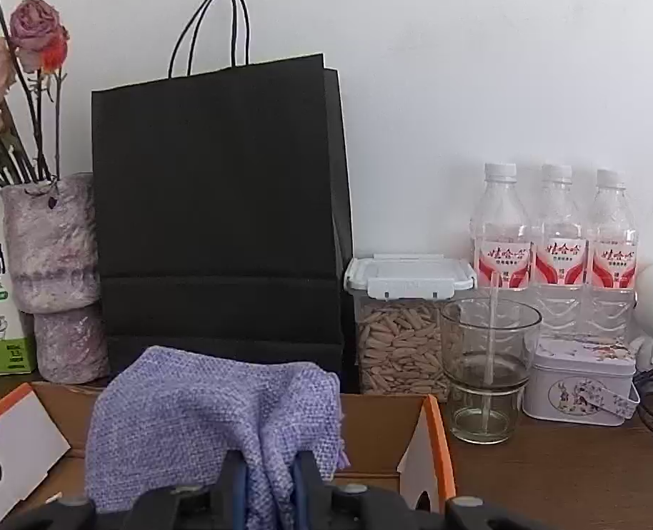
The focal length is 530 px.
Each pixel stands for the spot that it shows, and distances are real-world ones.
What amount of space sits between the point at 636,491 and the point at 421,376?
9.04 inches

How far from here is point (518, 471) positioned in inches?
14.87

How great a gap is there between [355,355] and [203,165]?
9.26 inches

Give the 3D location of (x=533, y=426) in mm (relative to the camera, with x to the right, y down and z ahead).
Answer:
(193, 141, 447)

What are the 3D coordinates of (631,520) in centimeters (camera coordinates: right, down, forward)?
(22.4, 17.0, 30.1)

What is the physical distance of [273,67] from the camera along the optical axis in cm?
45.6

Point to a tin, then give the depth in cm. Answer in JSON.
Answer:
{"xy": [582, 380], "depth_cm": 43.6}

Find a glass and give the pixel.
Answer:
[489, 373]

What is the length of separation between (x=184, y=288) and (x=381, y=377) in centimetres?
21.2

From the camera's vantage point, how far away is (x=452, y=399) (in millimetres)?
449

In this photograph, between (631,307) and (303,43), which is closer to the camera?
(631,307)

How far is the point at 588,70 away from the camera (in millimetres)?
510

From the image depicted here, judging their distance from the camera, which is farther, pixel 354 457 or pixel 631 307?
pixel 631 307

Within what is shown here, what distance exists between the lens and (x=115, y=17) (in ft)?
1.90

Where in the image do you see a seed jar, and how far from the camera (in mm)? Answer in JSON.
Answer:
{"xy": [404, 323], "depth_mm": 483}

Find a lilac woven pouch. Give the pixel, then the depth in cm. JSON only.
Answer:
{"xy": [211, 416], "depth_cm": 13.8}

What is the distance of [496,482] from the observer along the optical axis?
14.47 inches

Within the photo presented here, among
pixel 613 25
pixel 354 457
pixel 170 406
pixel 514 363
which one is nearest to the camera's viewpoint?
pixel 170 406

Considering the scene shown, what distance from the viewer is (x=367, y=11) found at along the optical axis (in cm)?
53.8

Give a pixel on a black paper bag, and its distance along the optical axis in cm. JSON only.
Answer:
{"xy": [221, 209], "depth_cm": 49.3}

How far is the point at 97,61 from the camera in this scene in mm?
595

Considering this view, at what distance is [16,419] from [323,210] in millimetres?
314
